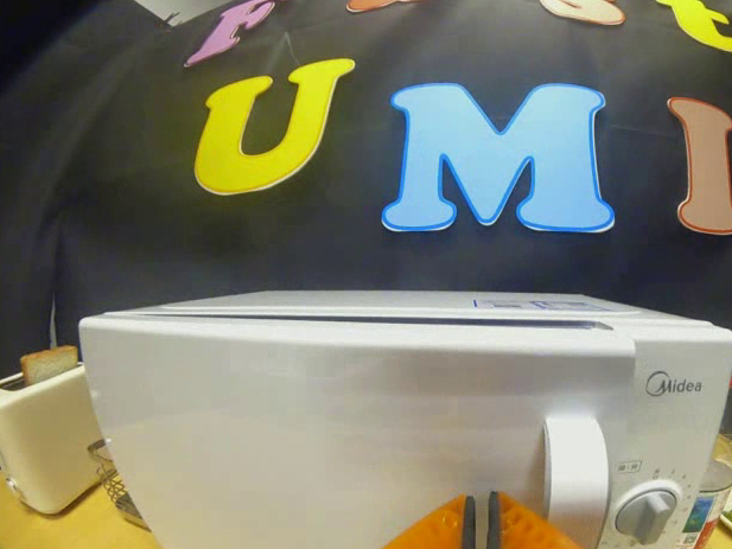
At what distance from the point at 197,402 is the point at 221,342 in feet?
0.129

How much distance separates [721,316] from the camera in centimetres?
41.4

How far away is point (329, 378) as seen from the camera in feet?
0.464

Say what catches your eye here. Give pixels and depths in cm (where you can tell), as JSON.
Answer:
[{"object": "vertical white handle", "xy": [575, 478]}, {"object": "microwave door", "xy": [287, 448], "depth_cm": 14.9}, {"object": "white microwave", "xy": [335, 436], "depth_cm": 14.1}]

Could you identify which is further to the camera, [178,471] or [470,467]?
[178,471]

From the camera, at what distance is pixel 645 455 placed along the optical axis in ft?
0.402

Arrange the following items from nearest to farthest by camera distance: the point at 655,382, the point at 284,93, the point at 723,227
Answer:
the point at 655,382 < the point at 723,227 < the point at 284,93

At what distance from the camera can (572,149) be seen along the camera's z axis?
1.580 feet

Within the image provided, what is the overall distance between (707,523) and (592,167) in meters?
0.519

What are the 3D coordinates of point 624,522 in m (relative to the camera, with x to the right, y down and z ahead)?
(0.118, 0.137, 0.119)

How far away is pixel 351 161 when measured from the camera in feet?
1.882

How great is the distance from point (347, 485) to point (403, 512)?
1.08 inches

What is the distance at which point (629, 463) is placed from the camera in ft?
0.409

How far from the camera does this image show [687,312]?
43.4cm

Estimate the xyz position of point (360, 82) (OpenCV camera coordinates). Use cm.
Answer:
(-3.9, -37.6, 59.2)

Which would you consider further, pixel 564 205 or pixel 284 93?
pixel 284 93

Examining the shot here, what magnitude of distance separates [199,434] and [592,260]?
0.511 metres

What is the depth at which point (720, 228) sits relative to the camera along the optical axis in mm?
421
